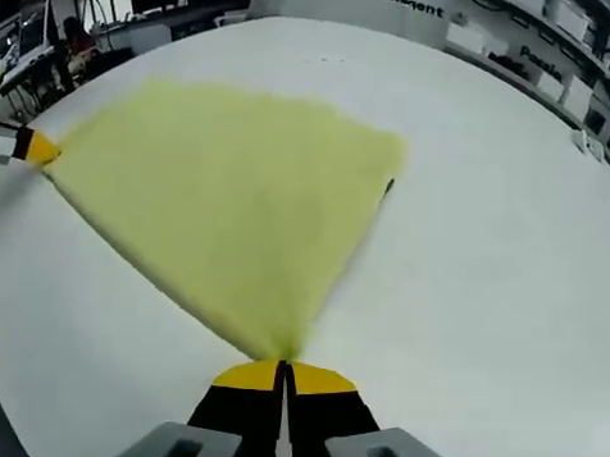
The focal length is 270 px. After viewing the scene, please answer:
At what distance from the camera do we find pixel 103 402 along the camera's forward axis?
88 mm

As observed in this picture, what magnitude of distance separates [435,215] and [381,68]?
357mm

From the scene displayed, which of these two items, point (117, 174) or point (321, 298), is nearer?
point (321, 298)

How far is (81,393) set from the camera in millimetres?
87

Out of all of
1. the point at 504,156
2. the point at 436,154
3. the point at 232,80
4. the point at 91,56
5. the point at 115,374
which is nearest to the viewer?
the point at 115,374

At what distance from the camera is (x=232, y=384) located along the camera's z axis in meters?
0.080

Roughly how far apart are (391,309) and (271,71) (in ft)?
1.204

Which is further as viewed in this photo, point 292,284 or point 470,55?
point 470,55

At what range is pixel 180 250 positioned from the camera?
0.151m

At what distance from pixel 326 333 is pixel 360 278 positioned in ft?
0.126

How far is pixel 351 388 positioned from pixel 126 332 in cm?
11.9

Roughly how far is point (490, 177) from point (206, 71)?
1.371ft

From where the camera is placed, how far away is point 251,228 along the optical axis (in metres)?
0.164

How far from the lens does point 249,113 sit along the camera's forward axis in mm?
256

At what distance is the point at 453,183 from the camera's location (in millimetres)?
215

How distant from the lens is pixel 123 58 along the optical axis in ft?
5.415

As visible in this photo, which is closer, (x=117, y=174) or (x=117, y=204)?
(x=117, y=204)

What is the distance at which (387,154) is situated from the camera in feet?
0.744

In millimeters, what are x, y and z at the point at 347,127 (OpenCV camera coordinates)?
(43, -98, 249)

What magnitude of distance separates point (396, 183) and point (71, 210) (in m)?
0.273

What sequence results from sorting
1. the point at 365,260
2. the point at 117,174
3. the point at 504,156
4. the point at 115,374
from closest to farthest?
the point at 115,374 → the point at 365,260 → the point at 117,174 → the point at 504,156

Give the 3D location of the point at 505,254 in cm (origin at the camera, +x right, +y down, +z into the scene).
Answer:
(16.0, 1.8, 17.1)

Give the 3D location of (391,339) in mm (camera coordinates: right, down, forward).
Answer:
(46, 58, 128)
